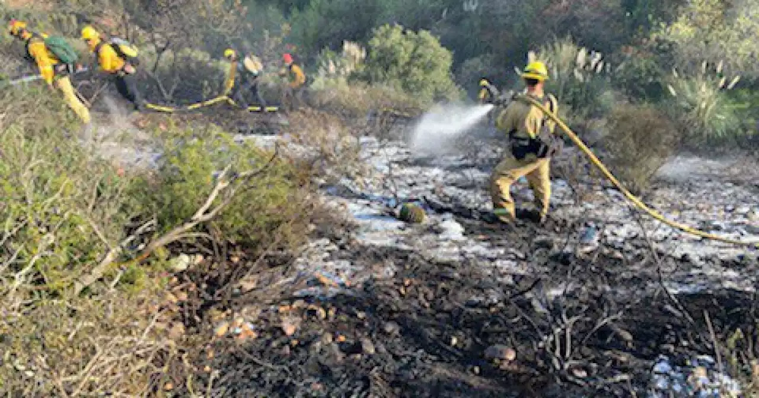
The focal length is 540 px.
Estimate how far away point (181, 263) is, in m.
3.218
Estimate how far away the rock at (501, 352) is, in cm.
277.7
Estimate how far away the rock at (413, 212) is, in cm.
465.6
